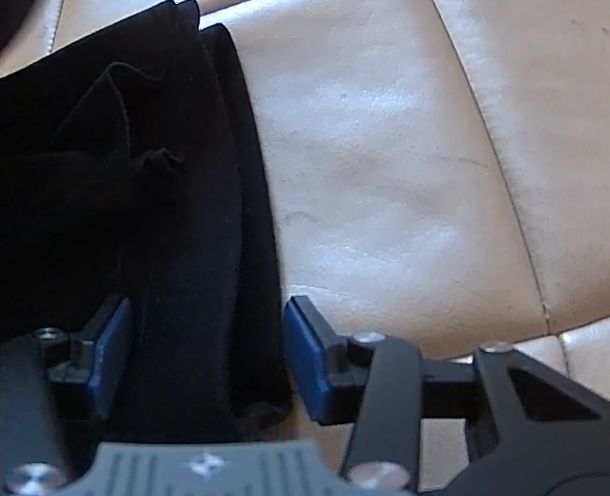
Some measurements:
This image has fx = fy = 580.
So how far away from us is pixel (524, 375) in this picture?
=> 87 mm.
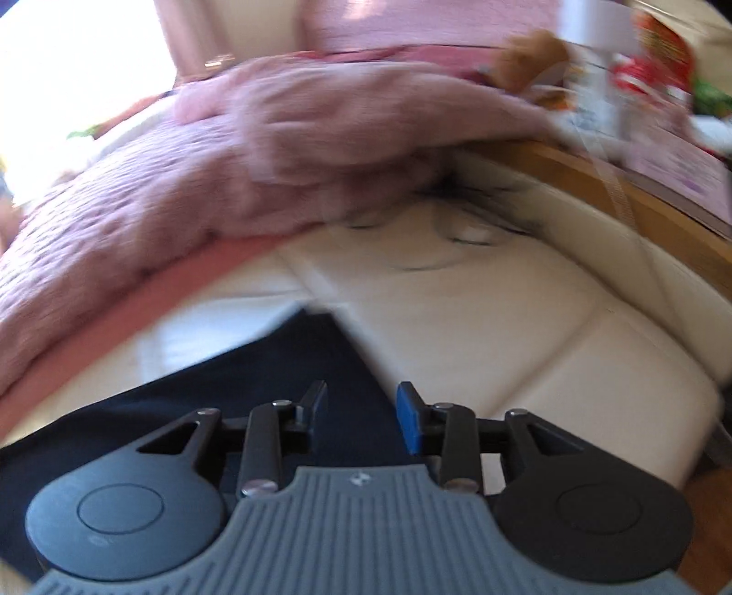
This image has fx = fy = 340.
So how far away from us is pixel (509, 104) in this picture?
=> 285 mm.
